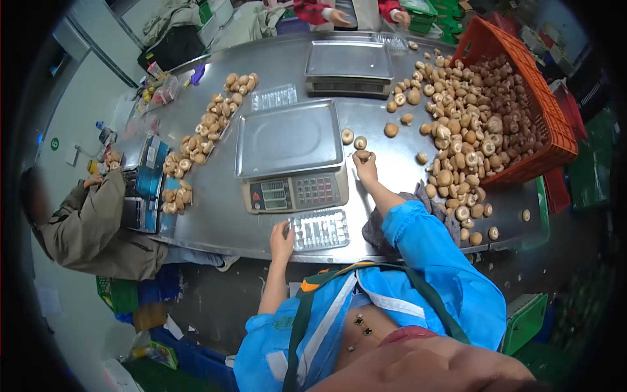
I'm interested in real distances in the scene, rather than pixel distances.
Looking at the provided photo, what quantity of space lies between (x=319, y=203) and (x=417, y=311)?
1.519 feet

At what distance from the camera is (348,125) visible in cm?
72.6

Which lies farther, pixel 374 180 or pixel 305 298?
pixel 374 180

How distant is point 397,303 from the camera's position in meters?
0.200

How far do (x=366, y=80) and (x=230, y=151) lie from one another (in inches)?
23.74

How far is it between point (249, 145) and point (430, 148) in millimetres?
661

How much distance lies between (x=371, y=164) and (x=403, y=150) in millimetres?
186

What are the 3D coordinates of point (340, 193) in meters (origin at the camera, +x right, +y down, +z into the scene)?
(0.062, 0.012, 0.611)

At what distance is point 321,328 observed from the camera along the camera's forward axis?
19.7 cm

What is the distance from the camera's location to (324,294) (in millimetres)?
286

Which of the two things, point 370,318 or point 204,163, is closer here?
point 370,318

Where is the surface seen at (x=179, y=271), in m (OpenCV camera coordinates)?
(-1.375, 0.797, 1.484)

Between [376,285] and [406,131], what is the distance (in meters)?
0.617

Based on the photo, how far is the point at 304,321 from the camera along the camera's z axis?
236mm

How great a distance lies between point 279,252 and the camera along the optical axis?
50.6 cm

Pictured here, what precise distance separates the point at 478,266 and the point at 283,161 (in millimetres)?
1994

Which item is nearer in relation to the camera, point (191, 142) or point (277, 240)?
point (277, 240)

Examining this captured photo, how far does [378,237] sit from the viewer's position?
575 millimetres

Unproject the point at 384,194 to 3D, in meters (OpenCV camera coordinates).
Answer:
(0.162, 0.011, 0.491)

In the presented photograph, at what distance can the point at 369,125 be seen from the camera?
0.731 metres

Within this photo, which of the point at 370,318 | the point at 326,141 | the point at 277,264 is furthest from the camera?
the point at 326,141

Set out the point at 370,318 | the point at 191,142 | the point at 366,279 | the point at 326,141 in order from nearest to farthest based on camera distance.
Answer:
the point at 370,318 < the point at 366,279 < the point at 326,141 < the point at 191,142

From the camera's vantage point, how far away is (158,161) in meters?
0.723
